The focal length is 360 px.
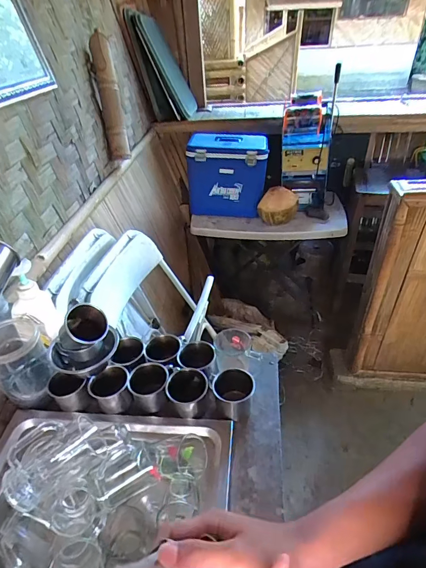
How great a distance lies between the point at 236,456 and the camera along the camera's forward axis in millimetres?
591

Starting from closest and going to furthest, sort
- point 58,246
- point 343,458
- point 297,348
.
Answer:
1. point 58,246
2. point 343,458
3. point 297,348

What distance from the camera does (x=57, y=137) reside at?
109.8 cm

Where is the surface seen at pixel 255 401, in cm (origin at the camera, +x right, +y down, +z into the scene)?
(7.9, 22.0, 68.0)

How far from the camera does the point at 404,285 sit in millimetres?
1319

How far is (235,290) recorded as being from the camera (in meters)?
2.253

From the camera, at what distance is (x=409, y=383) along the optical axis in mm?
1634

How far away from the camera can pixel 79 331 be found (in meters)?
0.680

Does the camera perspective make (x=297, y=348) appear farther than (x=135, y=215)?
Yes

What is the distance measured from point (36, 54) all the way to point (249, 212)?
103.7 centimetres

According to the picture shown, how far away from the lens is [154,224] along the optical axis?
67.64 inches

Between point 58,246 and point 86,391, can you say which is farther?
point 58,246

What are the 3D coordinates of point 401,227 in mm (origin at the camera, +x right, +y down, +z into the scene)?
(604, -180, 1165)

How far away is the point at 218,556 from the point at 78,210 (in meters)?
1.072

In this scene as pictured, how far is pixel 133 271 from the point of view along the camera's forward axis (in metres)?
1.207

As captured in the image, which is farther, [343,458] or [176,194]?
[176,194]

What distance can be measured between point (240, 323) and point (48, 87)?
46.58 inches

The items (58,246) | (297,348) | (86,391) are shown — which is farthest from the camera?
(297,348)

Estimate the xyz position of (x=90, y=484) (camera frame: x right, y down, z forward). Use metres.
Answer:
(-0.192, 0.315, 0.570)

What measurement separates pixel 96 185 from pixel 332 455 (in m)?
1.409

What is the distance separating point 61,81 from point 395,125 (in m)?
1.511

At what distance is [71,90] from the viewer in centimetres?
118.8

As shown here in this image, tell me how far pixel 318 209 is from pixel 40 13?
1307 millimetres
